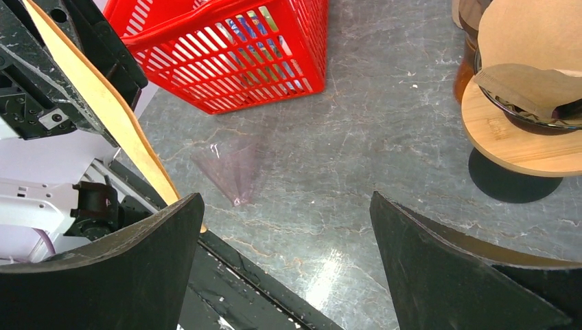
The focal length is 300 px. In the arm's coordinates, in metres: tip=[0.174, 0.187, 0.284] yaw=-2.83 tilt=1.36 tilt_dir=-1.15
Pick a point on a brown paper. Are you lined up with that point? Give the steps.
Brown paper: at (538, 89)
Spot straight below the gripper: (382, 265)
Offset right in the image ≈ 0.140 m
Offset up in the image ≈ 0.068 m
Image right, in the arm's axes = (cos(yaw), sin(yaw)) = (cos(-2.83), sin(-2.83)) = (-0.952, -0.307)
Image up, in the arm's axes = (-sin(yaw), cos(yaw)) = (0.307, -0.952)
Move = offset right · image right + offset up · image up = 0.140 · (-0.952, -0.307) + 0.068 · (0.307, -0.952) = (-0.112, -0.108) m
Target = tip + move = (0.174, 0.187) + (-0.112, -0.108) = (0.062, 0.079) m
Distance to move = √((-0.112)² + (-0.108)²) = 0.156 m
Lined up (within 0.02 m)? 0.156 ≥ 0.02, so no
